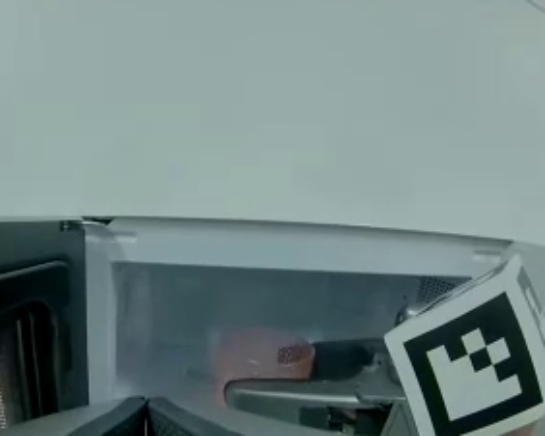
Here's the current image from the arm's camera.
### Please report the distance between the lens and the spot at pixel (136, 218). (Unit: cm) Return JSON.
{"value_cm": 16.4}

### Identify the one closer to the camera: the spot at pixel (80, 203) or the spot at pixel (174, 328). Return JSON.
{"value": "spot at pixel (80, 203)"}

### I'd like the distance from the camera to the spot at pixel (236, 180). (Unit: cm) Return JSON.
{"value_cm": 19.3}

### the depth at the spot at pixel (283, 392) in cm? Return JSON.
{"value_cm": 16.6}

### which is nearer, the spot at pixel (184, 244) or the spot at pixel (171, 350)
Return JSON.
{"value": "spot at pixel (184, 244)"}

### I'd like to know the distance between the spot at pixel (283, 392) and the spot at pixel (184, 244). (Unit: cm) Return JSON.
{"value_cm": 10.9}

